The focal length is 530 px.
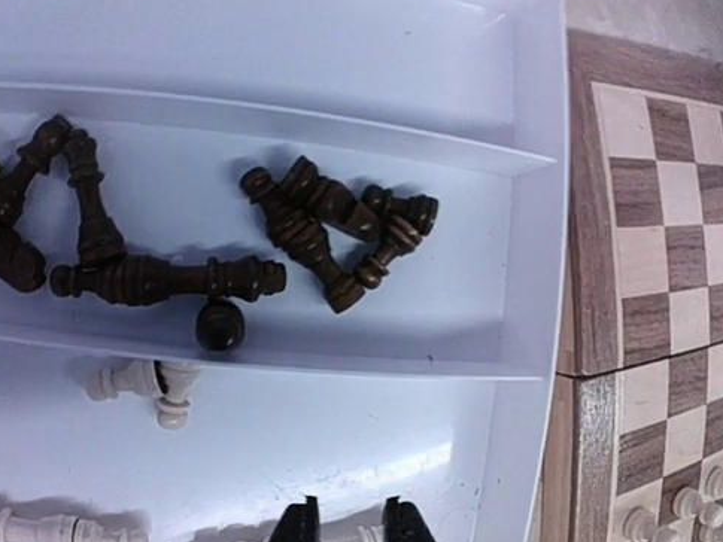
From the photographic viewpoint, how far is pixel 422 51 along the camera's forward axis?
0.20m

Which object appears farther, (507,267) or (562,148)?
(507,267)

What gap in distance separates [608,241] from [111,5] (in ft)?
0.72

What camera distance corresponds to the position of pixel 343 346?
0.632 feet

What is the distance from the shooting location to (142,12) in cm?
17.5

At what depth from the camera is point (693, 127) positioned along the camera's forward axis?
218 millimetres

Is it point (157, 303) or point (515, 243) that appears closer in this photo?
point (157, 303)

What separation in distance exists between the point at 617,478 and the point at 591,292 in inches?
3.35

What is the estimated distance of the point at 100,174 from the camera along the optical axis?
0.16m

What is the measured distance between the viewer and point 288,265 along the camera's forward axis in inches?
7.37

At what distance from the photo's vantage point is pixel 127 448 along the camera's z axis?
17.1 cm

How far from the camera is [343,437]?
7.56 inches

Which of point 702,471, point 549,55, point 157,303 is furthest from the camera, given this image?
point 702,471

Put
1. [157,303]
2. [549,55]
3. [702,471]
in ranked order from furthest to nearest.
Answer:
[702,471], [549,55], [157,303]

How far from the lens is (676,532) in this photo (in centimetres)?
20.6

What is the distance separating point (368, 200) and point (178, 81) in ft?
0.28

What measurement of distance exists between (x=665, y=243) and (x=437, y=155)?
112 millimetres

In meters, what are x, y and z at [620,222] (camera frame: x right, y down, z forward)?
(0.108, -0.020, 0.201)

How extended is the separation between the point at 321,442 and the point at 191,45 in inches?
6.23

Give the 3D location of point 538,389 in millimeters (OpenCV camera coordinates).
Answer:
(66, 44, 187)

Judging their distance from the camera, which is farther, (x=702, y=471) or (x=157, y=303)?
(x=702, y=471)

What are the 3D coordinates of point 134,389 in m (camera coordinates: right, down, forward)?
(-0.079, 0.042, 0.169)

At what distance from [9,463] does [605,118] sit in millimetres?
276
